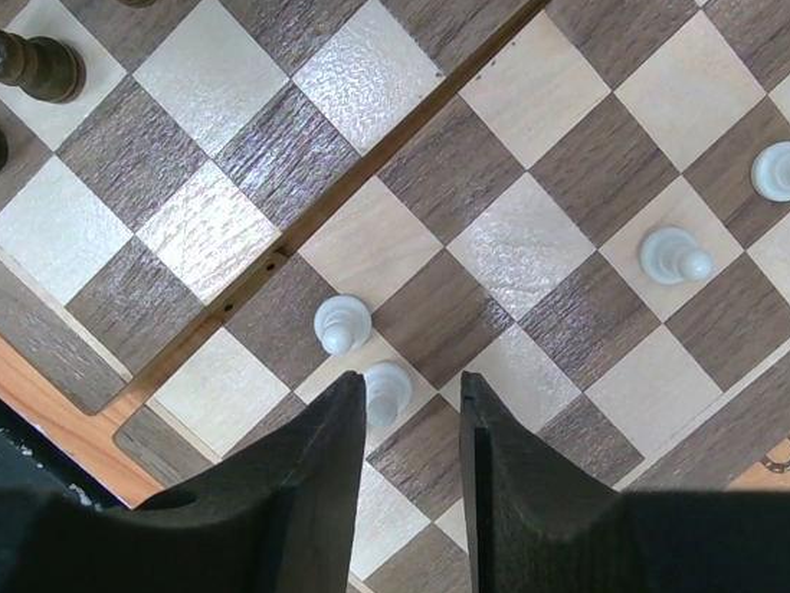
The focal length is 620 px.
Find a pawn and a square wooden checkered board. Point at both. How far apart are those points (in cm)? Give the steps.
Pawn: pixel (32, 65), depth ≈ 14.5 cm
Square wooden checkered board: pixel (605, 131), depth ≈ 16.6 cm
Offset across the image ≈ 14.1 cm
Depth offset = 16.6 - 14.5 = 2.1 cm
Distance = √(offset across the image² + depth offset²) = √(14.1² + 2.1²) = 14.3 cm
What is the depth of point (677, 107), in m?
0.165
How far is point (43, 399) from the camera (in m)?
0.208
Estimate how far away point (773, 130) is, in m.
0.167
